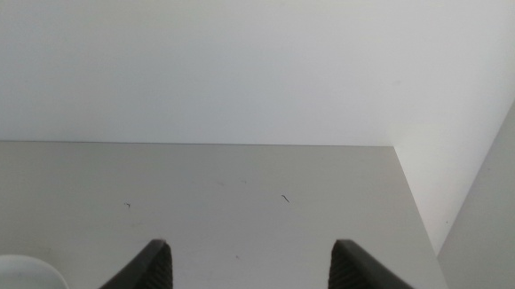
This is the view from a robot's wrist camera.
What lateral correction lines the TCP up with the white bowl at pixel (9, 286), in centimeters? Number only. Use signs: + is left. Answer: 25.5
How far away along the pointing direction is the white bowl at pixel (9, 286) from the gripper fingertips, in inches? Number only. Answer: 10.7
